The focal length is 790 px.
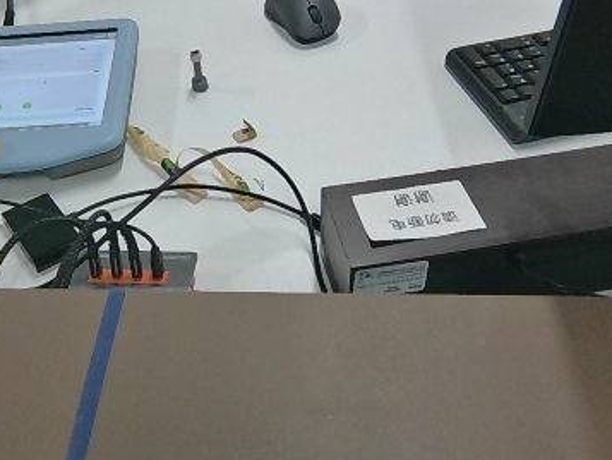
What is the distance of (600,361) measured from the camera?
43.0cm

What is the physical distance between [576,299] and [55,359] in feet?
0.94

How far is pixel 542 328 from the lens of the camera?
0.44 metres

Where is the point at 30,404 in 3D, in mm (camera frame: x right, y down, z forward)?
(-143, 90, 405)

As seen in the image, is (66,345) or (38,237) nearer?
(66,345)

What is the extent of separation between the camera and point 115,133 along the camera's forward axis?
676 millimetres

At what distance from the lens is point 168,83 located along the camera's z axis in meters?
0.78

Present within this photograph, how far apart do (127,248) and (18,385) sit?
18.8 cm

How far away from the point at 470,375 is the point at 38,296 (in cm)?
24.5

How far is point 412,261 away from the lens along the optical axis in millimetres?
530

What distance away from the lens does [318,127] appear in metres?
0.73

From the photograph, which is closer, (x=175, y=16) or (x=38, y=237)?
(x=38, y=237)

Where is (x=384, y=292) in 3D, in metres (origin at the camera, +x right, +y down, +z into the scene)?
(0.052, 0.042, 0.543)

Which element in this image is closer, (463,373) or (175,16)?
(463,373)

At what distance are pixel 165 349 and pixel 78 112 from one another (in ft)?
1.13

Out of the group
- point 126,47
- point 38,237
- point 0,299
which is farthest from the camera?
point 126,47

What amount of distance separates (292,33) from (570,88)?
16.12 inches

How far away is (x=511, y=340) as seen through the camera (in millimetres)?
438

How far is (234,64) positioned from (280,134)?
12.5 cm

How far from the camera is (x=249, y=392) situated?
16.25 inches

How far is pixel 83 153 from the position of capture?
0.66 m

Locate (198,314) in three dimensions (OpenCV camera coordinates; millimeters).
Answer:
(-61, 48, 446)

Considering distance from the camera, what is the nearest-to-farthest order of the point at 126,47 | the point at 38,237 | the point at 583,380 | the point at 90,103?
the point at 583,380 → the point at 38,237 → the point at 90,103 → the point at 126,47
